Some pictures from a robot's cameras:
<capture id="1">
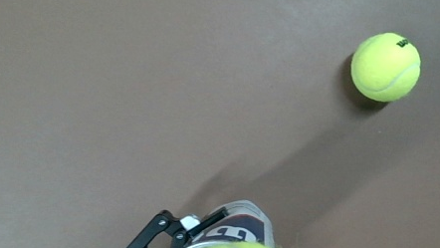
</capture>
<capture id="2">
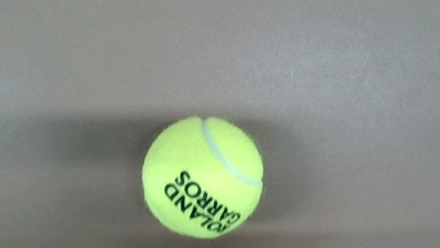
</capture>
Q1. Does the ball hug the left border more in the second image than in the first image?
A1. yes

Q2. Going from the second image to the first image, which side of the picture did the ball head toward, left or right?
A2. right

